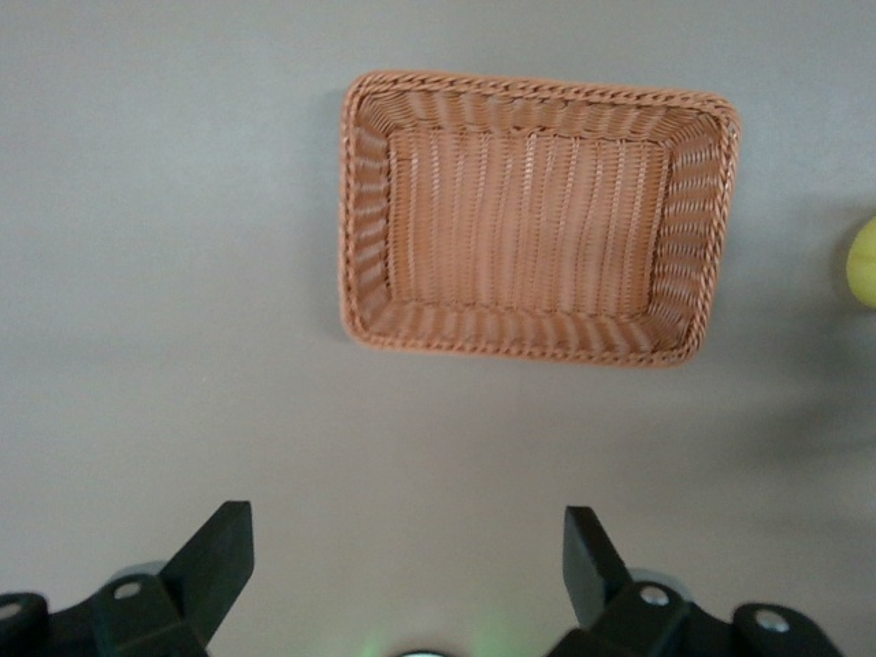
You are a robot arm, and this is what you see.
The end effector points straight at the brown basket located at (527, 218) after shifting 0.10 m right and 0.15 m up.
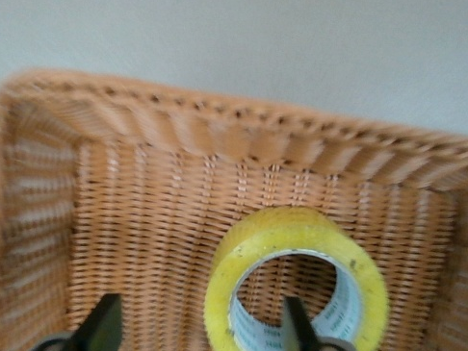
The end effector points straight at the brown basket located at (117, 181) after shifting 0.07 m left and 0.05 m up.
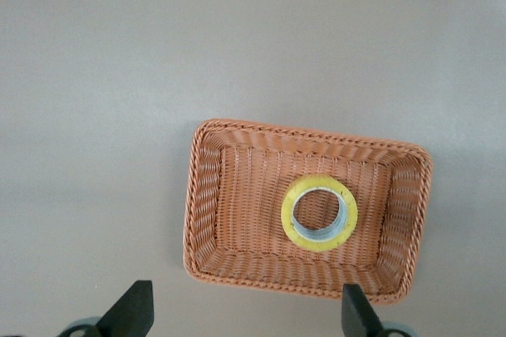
The end effector points straight at the brown basket located at (244, 163) after shifting 0.03 m left and 0.06 m up.
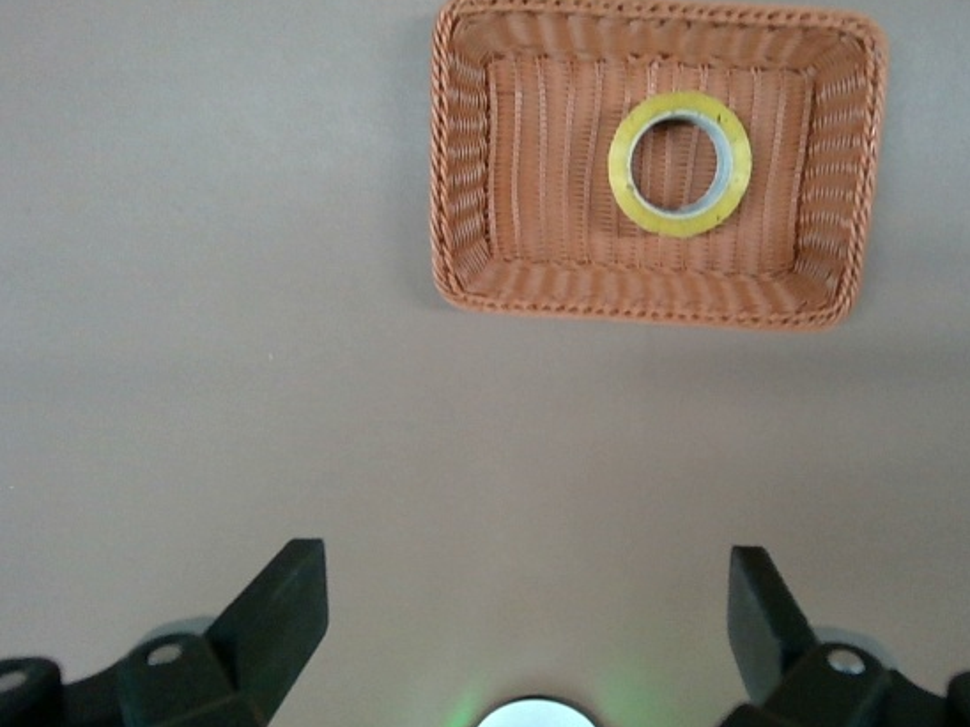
The end effector points straight at the tape located at (698, 108) after shifting 0.11 m right and 0.20 m up.
